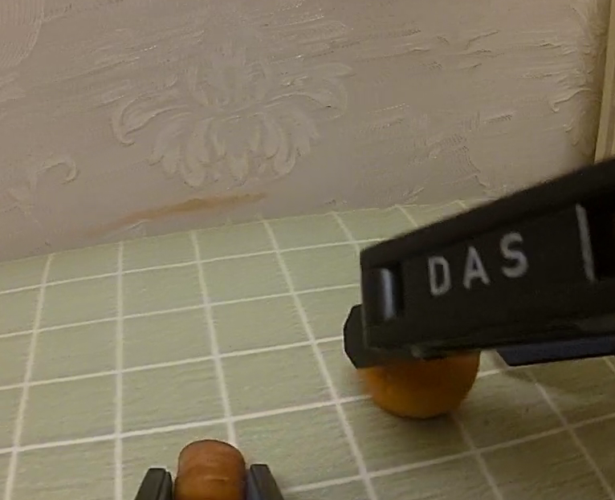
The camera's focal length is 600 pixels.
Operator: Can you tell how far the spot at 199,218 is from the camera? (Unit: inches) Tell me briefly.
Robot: The spot at 199,218 sits 13.2 inches from the camera.
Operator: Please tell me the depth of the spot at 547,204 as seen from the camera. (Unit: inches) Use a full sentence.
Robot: From the viewpoint of this photo, the spot at 547,204 is 3.2 inches away.
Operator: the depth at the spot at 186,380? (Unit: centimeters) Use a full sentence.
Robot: The z-distance from the camera to the spot at 186,380 is 20.8 centimeters.
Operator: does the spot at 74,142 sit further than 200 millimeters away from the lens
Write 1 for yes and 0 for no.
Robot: 1
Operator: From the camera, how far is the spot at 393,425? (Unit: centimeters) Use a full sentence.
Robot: Measured from the camera, the spot at 393,425 is 18.8 centimeters away.
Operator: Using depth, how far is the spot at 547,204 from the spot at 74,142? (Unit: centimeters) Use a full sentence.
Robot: The segment joining the spot at 547,204 and the spot at 74,142 has a length of 27.5 centimeters.
